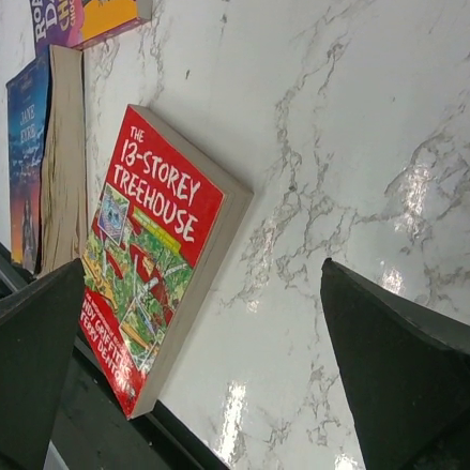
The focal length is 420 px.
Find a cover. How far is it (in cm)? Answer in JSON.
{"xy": [29, 89], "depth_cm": 41.9}
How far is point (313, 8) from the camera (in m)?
0.210
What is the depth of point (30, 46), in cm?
49.2
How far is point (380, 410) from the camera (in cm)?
10.0
